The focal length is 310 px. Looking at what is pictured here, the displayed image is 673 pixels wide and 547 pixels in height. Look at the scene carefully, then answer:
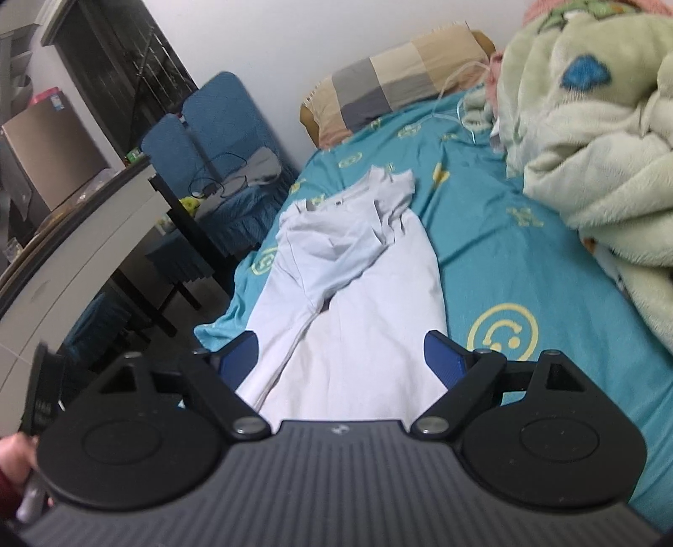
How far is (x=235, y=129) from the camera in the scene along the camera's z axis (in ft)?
4.387

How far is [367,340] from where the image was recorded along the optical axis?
31.1cm

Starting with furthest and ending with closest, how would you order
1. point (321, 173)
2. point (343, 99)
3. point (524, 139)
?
point (343, 99), point (321, 173), point (524, 139)

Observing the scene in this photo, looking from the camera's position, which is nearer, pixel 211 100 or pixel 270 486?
pixel 270 486

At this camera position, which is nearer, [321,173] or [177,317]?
[321,173]

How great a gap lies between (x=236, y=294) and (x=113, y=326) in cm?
143.6

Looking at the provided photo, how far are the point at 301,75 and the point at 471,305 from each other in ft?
4.138

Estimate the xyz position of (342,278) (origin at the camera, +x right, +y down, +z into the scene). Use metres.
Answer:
(0.000, 0.021, 0.391)

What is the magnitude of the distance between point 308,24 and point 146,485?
142.9cm

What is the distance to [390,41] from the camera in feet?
3.368

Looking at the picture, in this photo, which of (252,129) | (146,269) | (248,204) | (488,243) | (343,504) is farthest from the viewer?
(146,269)

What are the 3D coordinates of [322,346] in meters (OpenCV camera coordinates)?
(-0.023, 0.098, 0.350)

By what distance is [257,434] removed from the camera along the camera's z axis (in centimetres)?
5.4

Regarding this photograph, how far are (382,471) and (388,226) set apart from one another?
1.314ft

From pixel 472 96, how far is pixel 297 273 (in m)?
0.625

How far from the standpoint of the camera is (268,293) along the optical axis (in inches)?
18.07

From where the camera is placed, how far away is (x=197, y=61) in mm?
1171

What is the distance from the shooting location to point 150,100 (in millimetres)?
1392

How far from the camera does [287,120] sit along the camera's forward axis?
1.337 metres

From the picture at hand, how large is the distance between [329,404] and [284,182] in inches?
46.01

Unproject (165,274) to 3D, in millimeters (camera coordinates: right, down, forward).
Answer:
(-896, 66, 1402)

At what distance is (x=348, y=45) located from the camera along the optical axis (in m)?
1.066

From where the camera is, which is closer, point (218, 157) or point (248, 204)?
point (248, 204)
